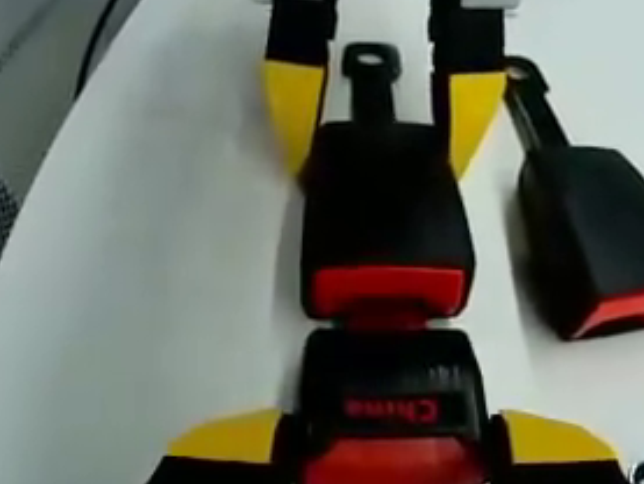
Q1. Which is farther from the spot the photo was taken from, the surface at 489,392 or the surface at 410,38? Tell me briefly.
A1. The surface at 410,38 is more distant.

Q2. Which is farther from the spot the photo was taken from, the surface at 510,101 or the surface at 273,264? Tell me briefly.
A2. The surface at 510,101 is more distant.

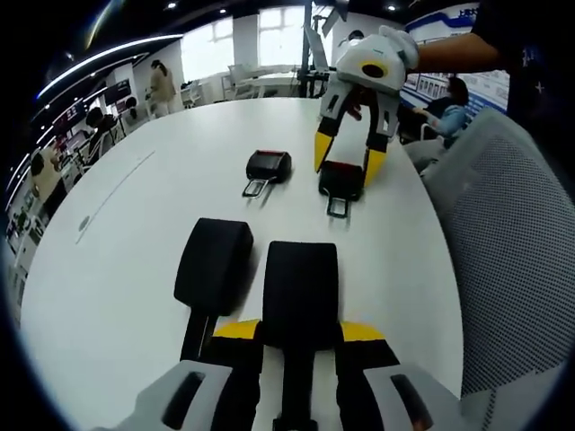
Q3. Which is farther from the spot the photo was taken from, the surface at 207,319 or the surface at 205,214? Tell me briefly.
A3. The surface at 205,214 is more distant.

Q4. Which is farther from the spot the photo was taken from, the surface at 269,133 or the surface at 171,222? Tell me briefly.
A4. The surface at 269,133 is more distant.

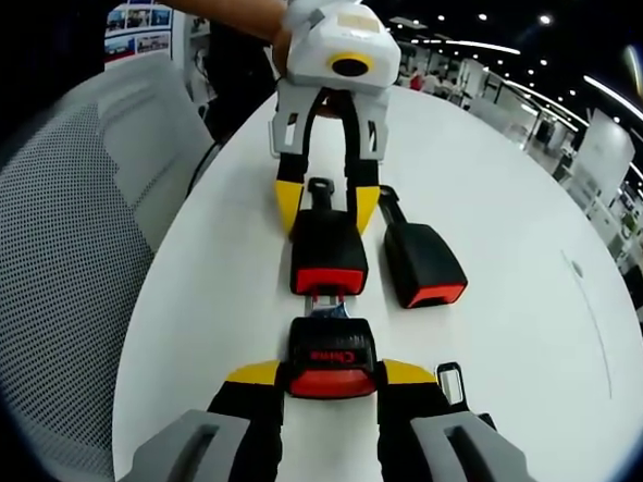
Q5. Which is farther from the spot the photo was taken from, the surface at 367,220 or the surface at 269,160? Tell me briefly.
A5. The surface at 269,160 is more distant.

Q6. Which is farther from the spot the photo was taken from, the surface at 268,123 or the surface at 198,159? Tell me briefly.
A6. The surface at 268,123 is more distant.

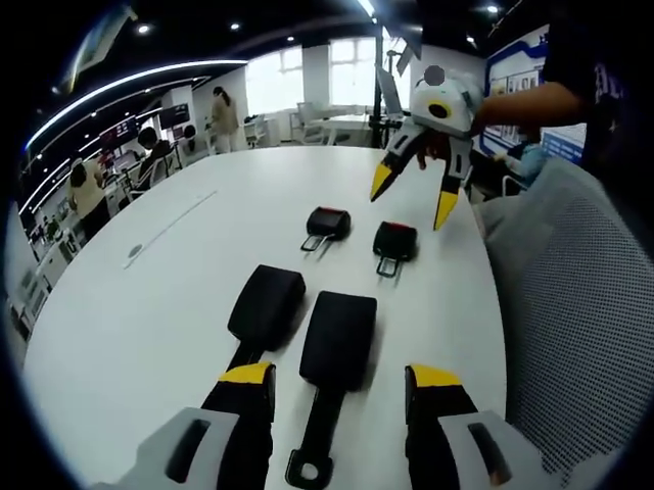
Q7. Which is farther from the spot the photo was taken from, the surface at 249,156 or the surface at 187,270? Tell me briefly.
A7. The surface at 249,156 is more distant.

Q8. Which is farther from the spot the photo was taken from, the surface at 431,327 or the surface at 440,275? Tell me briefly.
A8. The surface at 440,275 is more distant.

